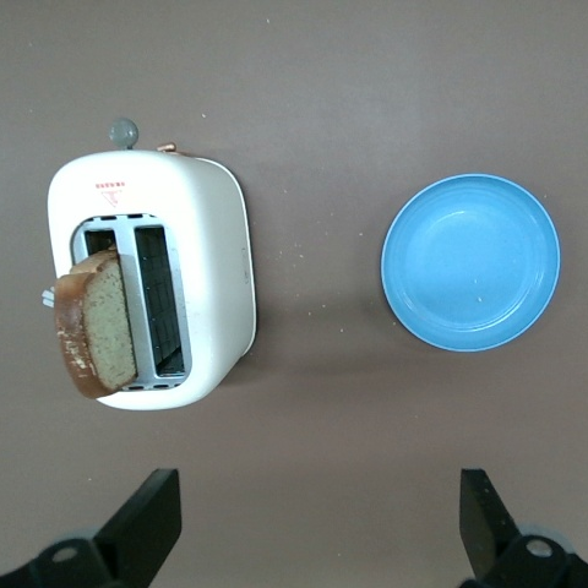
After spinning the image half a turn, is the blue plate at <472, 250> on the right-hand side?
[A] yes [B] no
B
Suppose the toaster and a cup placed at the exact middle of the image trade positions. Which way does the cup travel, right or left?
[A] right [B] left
B
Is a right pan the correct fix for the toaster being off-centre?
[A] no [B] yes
A
